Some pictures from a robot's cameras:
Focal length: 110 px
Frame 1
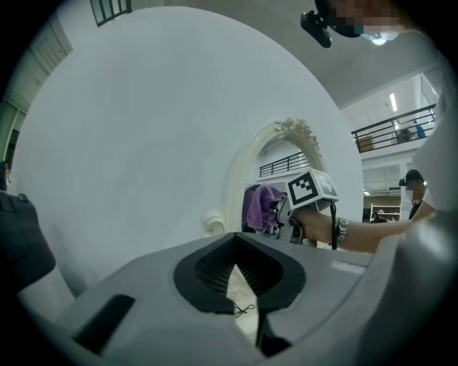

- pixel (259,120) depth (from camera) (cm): 33
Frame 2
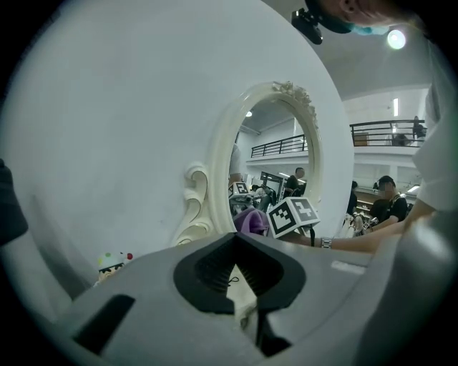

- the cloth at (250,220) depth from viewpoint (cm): 32
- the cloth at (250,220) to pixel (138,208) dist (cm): 30
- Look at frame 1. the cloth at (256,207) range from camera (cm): 29
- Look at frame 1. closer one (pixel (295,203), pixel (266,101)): pixel (295,203)
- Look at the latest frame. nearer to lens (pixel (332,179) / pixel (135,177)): pixel (135,177)
